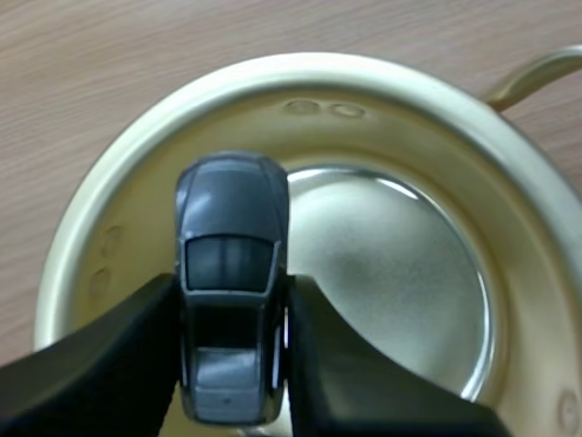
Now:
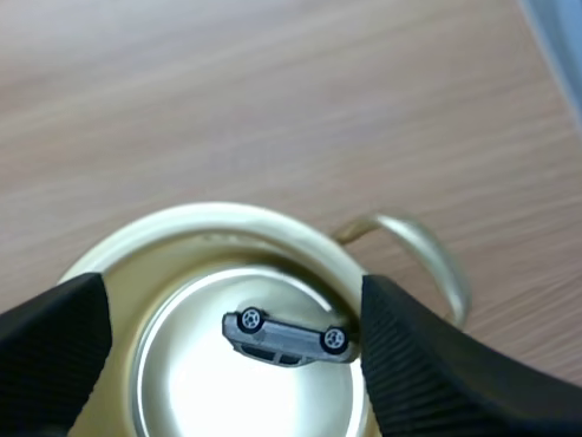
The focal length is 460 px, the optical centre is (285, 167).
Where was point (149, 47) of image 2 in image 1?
out of view
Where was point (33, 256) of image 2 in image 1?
[82, 157]
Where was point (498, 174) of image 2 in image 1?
out of view
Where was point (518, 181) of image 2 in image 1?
out of view
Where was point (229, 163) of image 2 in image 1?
[312, 41]
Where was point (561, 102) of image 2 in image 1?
out of view
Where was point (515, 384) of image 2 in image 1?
on the gripper
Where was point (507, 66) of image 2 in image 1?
out of view
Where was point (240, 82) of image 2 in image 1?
out of view
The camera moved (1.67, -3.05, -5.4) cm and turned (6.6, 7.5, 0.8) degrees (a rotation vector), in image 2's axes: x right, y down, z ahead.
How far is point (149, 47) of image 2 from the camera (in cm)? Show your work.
In image 1: out of view, so can't triangulate
Depth ≈ 29.4 cm
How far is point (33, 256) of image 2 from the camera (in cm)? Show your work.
In image 1: (82, 157)
Lens distortion: small
With the camera's turn undone = (82, 157) rotated by (-6.6, -7.5, -0.8) degrees = (4, 215)
Parallax in y = 215 − 256 = -41 px
Pixels from centre = 215 − 167 = 48 px
Depth = (focal length × move down − pixels from centre × move ahead) / parallax = (460 × (-3.05) − 48 × (-5.4)) / (-41) = (-1403 − (-259.2)) / (-41) = -1143.8 / (-41) = 27.9 cm
